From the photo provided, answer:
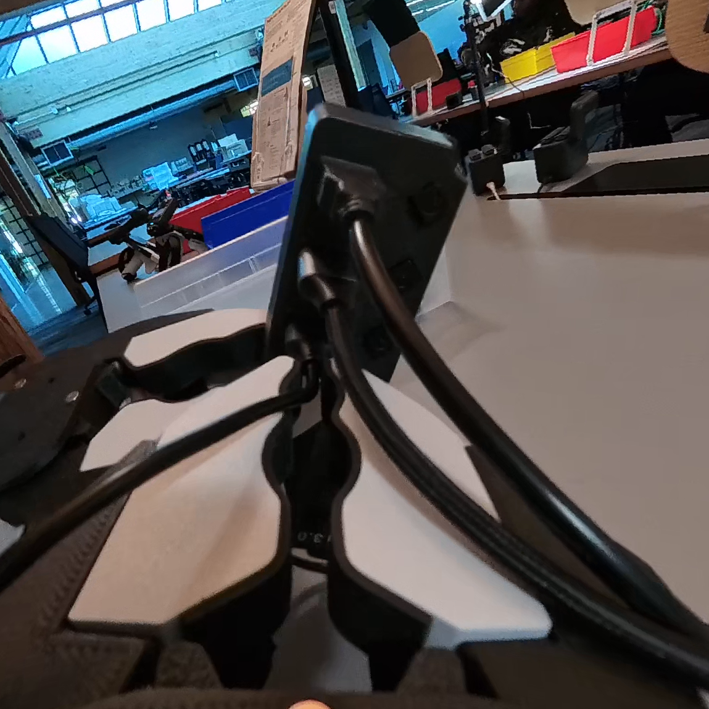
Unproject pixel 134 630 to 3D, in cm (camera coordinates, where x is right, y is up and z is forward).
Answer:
(-2.9, -3.6, 5.9)

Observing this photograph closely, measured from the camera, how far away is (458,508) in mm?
80

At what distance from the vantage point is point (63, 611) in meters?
0.060

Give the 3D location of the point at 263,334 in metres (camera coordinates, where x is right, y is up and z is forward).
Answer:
(-0.036, 0.007, 0.186)

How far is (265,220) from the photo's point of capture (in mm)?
977

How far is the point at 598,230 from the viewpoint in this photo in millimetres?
521

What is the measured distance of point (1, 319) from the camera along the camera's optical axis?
1.609 m

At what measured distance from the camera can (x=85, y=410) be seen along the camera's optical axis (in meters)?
0.181

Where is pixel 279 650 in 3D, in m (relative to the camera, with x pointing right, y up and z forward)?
(-0.034, -0.131, 0.207)

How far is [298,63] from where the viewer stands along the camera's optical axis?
1.238 meters

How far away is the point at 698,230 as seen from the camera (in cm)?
44.9

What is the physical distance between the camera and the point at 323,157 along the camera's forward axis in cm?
14.0
